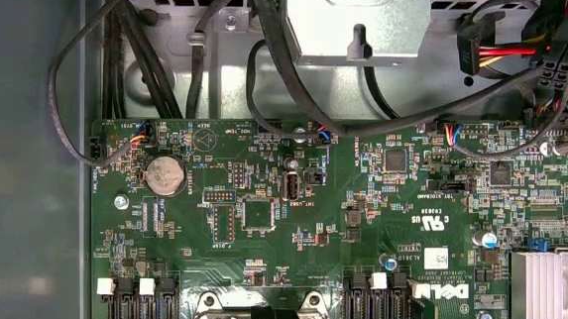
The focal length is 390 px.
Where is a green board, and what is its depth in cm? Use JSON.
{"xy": [269, 234], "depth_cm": 20.9}
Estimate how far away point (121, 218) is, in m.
0.207
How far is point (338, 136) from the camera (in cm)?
21.0
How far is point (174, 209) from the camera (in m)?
0.208
